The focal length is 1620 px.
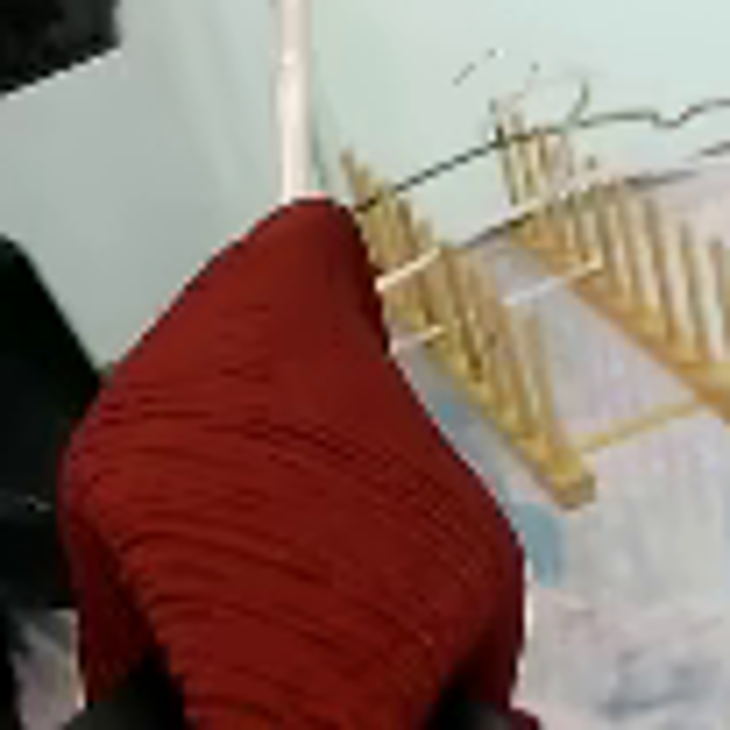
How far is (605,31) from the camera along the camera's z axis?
4.241ft

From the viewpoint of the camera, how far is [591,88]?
4.295ft

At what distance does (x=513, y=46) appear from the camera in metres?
1.288

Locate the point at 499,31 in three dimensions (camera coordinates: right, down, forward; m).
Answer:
(0.104, -0.258, 1.282)

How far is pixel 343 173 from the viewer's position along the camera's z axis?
1.308m

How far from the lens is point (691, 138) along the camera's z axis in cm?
133.6

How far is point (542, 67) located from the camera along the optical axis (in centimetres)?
129.6

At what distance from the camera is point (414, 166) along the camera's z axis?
1.310 metres

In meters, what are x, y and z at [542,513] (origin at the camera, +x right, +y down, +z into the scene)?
(0.093, 0.079, 0.861)

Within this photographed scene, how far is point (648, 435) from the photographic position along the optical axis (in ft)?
2.983

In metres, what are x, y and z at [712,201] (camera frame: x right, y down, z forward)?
(0.251, -0.118, 1.201)

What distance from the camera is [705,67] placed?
1.317m

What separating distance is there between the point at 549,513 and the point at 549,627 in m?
0.104
